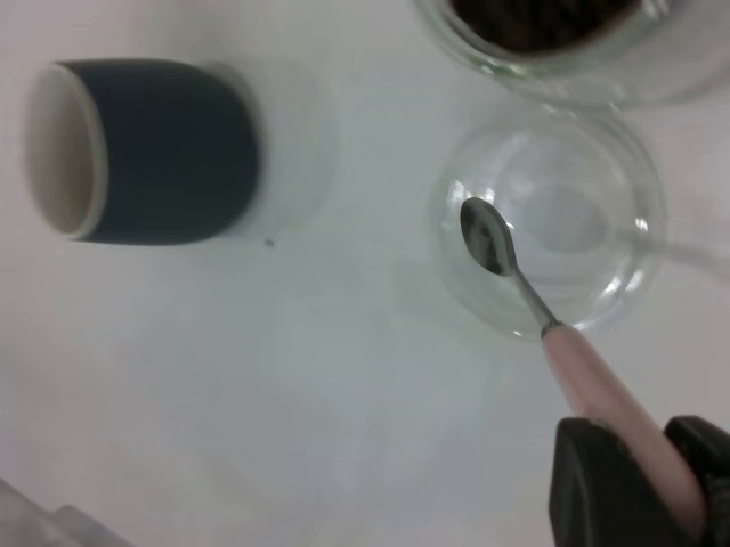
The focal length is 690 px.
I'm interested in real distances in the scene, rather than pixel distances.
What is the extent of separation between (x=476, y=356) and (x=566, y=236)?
0.067m

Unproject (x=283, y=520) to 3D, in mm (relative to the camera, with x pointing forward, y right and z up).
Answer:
(399, -43, -138)

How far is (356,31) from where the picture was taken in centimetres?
30.8

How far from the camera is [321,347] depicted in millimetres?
357

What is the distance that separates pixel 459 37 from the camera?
19.4cm

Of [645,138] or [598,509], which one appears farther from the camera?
[645,138]

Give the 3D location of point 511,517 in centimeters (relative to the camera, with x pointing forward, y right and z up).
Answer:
(29.9, 6.5, -10.2)

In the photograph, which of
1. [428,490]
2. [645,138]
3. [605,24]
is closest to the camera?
[605,24]

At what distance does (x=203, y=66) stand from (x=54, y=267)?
236 millimetres

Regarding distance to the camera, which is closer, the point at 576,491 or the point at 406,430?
the point at 576,491

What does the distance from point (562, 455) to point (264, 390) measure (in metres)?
0.288

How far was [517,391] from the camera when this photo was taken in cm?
28.7

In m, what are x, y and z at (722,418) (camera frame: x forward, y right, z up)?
(0.238, 0.123, -0.047)

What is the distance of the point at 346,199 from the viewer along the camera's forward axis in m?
0.329

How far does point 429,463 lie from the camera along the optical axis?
32.3cm

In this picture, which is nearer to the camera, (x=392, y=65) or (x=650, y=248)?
(x=650, y=248)

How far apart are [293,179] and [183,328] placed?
0.140 m

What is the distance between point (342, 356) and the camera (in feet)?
1.143

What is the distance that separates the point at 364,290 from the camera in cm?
33.1

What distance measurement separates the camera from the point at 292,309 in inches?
14.40

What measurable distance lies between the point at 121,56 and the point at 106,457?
28.9cm

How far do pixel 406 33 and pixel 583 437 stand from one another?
21.9 cm

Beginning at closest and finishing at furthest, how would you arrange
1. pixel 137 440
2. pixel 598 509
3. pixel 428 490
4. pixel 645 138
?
pixel 598 509
pixel 645 138
pixel 428 490
pixel 137 440
